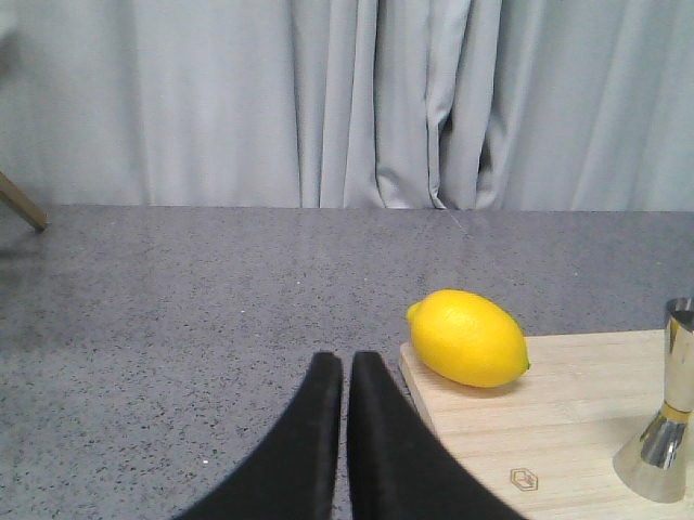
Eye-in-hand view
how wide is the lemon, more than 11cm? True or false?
false

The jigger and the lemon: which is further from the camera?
the lemon

